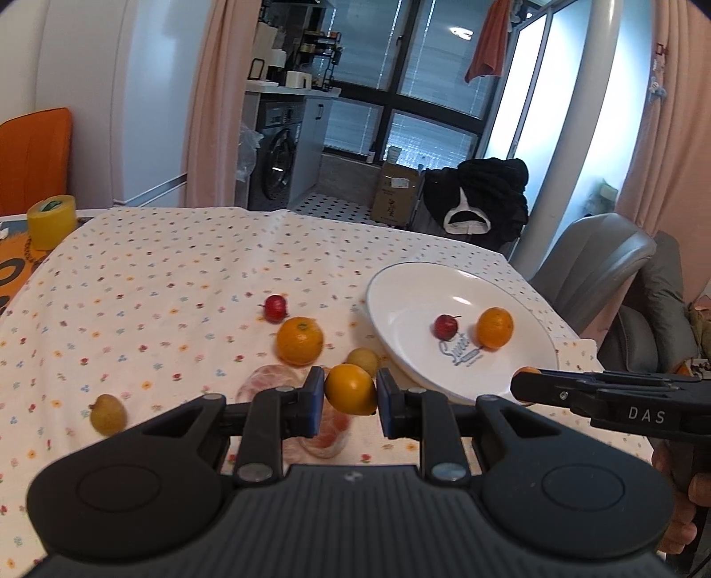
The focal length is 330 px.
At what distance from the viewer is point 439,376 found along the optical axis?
282 millimetres

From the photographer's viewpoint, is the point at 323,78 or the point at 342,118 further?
the point at 342,118

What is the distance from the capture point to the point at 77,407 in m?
0.168

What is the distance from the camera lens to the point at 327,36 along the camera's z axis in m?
2.105

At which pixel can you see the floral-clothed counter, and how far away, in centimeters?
(147, 285), 29.6 centimeters

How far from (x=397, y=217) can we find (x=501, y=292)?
2.241m

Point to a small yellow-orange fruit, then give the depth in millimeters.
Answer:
(349,387), 129 millimeters

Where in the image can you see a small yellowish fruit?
(362, 360)

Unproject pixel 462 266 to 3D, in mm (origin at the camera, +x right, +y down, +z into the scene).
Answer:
(174, -49, 498)

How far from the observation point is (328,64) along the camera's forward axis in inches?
88.19

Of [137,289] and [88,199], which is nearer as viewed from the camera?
[137,289]

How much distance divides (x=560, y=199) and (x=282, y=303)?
1.264 m

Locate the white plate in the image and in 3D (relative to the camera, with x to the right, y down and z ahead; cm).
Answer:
[400,306], at (4.9, 0.9, 33.8)

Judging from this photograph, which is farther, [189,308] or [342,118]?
[342,118]

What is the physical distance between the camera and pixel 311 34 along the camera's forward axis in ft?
6.840

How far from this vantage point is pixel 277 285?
349 millimetres

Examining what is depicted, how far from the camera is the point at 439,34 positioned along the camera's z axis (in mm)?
1995

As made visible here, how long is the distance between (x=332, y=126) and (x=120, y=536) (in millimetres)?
2995

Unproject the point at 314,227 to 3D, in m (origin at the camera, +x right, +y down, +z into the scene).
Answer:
(-0.055, -0.101, 0.468)

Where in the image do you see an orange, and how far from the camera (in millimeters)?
(494, 327), 313 millimeters

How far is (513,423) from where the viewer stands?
8.1cm

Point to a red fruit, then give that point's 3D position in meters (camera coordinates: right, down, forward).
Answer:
(445, 326), at (0.093, 0.028, 0.319)

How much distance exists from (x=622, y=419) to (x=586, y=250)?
1.182m
